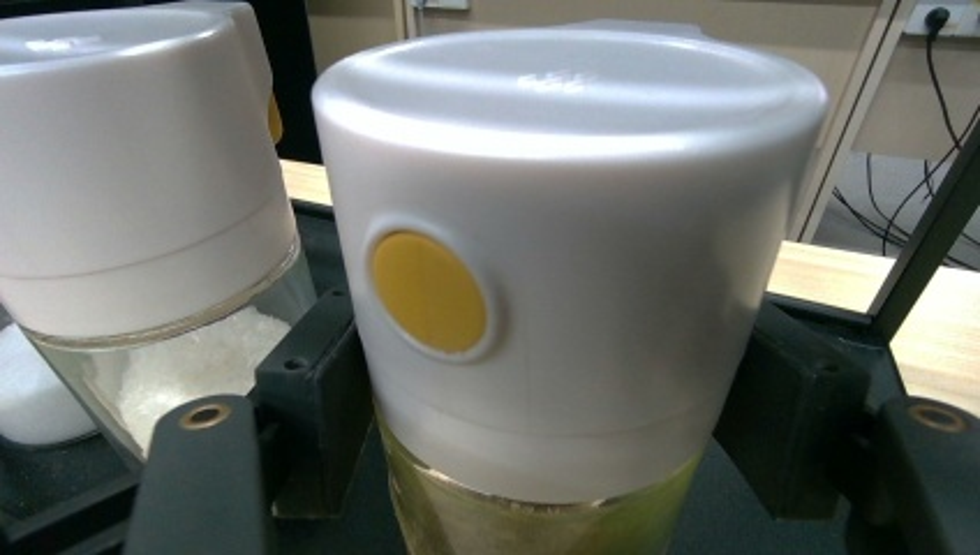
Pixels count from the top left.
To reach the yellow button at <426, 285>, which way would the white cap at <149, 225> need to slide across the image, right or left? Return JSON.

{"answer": "right"}

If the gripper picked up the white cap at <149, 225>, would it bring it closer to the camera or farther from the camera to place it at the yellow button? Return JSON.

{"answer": "closer"}

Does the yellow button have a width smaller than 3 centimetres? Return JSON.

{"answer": true}

